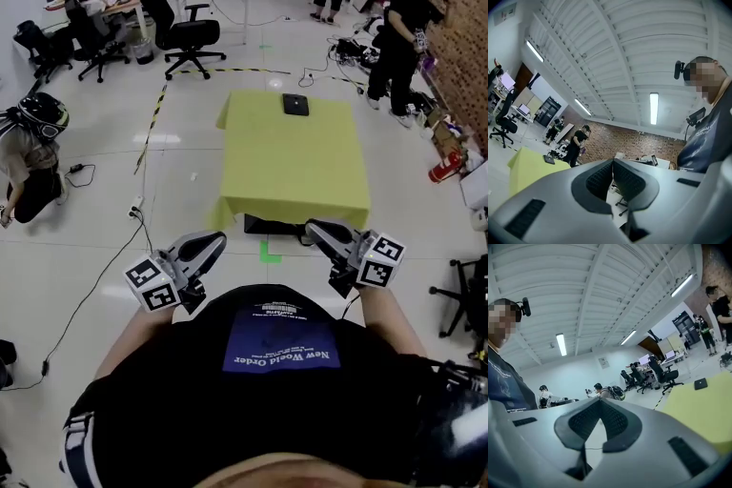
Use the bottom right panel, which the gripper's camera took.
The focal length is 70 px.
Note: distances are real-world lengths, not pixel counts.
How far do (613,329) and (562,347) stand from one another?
2.128m

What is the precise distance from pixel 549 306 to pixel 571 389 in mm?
2988

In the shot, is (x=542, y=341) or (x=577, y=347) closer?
(x=542, y=341)

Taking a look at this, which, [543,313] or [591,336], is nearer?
[543,313]

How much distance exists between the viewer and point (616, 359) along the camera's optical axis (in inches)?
167.99

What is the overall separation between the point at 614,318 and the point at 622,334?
1.512 meters

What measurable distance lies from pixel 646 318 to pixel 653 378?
9.148ft

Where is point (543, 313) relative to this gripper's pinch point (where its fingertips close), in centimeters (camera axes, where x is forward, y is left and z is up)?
(88.2, 142.5, 125.1)

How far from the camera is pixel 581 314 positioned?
4.682ft

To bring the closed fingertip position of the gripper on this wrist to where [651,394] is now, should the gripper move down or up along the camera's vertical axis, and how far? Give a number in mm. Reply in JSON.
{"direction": "down", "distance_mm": 903}

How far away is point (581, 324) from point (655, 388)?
3.183 meters

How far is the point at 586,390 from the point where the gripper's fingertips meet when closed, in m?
3.235

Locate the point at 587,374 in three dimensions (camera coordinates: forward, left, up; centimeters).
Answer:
(328.1, 106.4, -40.0)

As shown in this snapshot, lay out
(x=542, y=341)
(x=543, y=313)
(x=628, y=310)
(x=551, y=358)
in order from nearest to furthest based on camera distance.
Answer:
(x=543, y=313) → (x=542, y=341) → (x=628, y=310) → (x=551, y=358)

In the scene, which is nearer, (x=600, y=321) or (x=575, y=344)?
(x=600, y=321)

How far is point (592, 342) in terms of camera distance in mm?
3369

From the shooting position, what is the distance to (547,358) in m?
2.545

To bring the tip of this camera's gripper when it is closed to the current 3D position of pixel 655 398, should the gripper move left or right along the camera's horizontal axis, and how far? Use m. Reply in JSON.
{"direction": "right", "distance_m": 1.365}

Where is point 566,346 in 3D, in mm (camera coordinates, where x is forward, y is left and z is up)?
(2582, 1758, 826)

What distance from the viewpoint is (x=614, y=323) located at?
2702 millimetres

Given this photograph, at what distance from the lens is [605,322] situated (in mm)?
2401

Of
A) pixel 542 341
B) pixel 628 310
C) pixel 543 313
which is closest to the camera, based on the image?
pixel 543 313

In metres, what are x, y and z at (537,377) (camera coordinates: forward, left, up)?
(2.213, 3.120, -0.515)

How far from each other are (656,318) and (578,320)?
3.684 m

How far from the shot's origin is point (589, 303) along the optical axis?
1.403 meters

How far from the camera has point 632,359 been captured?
4.953 metres

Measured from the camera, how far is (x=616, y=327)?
2.716 metres
